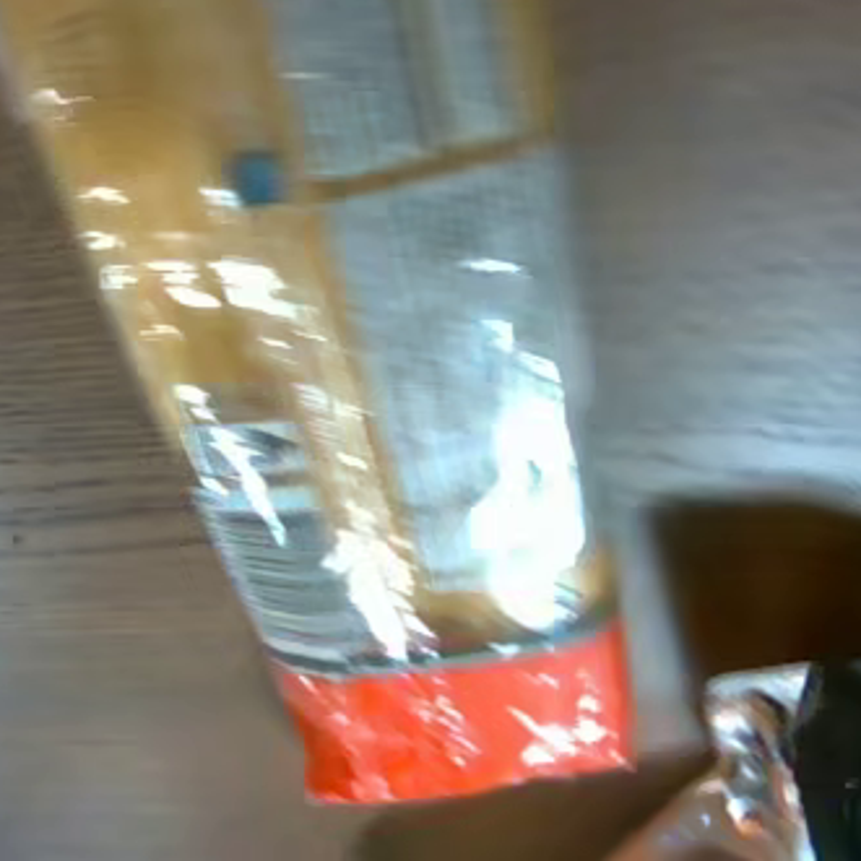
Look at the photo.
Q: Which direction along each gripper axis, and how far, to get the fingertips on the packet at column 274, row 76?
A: left 0.6 inches, then up 2.4 inches, then forward 2.3 inches
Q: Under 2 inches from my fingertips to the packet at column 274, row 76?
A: nope
